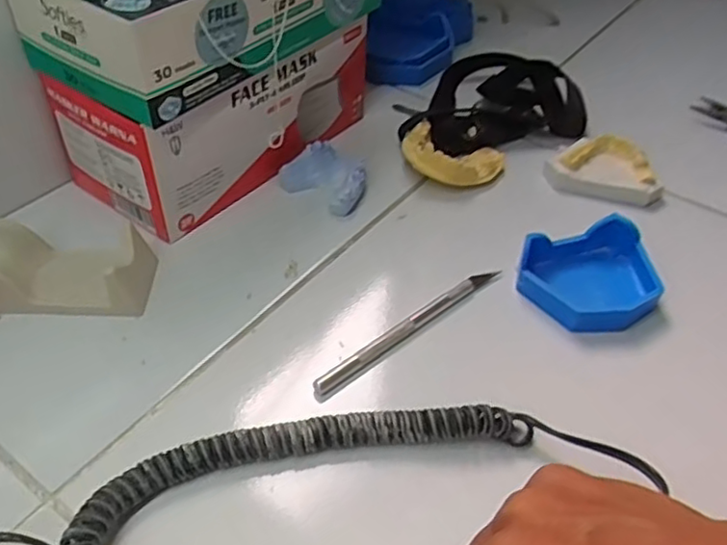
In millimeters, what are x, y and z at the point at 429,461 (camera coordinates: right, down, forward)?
(31, 89, 310)

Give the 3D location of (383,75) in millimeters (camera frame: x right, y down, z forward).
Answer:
(17, -164, 551)

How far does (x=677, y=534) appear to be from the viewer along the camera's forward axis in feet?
0.706

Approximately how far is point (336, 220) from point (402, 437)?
0.592 feet

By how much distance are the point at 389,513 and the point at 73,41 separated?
28.6 centimetres

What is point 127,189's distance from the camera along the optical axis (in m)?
0.399

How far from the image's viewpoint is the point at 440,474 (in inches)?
12.11

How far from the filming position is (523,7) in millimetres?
665

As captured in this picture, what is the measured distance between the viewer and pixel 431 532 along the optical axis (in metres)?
0.305

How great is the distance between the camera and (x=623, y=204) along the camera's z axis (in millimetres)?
447

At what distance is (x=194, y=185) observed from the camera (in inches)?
15.80

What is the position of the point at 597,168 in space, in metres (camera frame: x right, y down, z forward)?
(0.160, -0.071, 0.455)

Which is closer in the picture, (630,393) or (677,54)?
(630,393)

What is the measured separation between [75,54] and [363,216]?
19.6 centimetres

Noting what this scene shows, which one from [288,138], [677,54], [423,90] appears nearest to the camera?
[288,138]

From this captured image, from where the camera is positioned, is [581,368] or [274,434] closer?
[274,434]

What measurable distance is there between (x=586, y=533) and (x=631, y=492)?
37 millimetres

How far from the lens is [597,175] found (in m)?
0.451

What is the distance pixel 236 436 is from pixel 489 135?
289 millimetres

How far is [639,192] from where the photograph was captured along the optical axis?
0.439 m

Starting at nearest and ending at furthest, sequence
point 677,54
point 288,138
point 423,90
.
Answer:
1. point 288,138
2. point 423,90
3. point 677,54

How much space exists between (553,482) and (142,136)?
0.881 ft

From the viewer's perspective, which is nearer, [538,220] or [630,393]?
[538,220]
